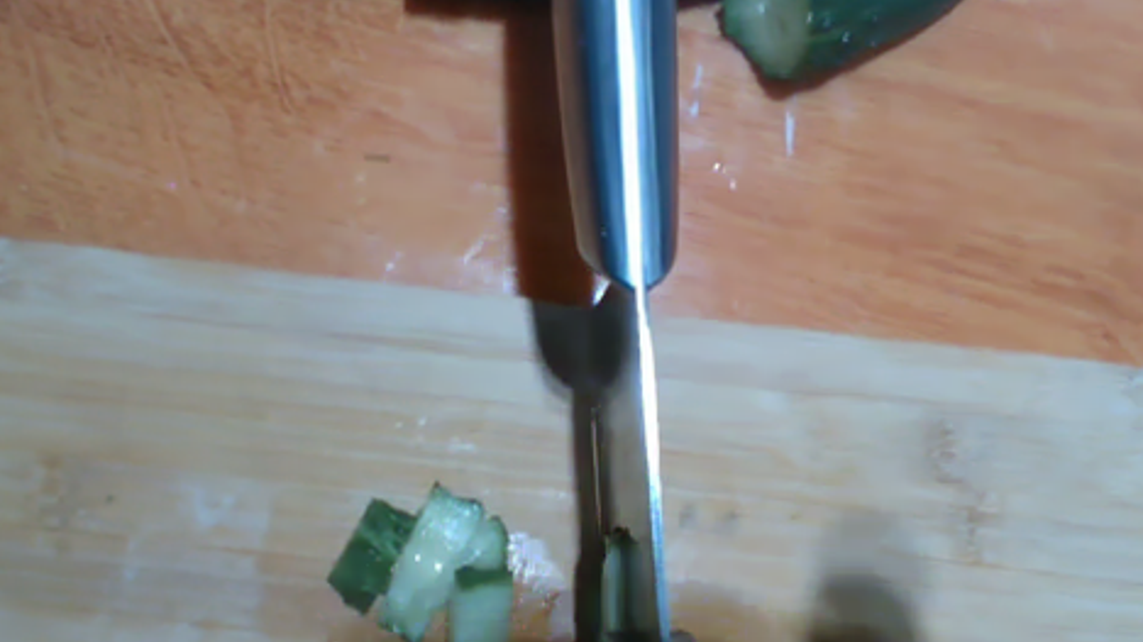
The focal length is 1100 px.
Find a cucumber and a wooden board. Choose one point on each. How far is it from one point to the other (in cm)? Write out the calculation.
Cucumber: pixel (816, 10), depth ~ 28.0 cm
Wooden board: pixel (147, 418), depth ~ 28.3 cm
Difference in the image plane ~ 19.9 cm
Depth difference = 28.3 - 28.0 = 0.3 cm
Total distance = sqrt(difference in the image plane**2 + depth difference**2) = sqrt(19.9**2 + 0.3**2) = 19.9 cm
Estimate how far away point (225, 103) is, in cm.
30.9
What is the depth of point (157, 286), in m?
0.29
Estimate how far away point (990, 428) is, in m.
0.28
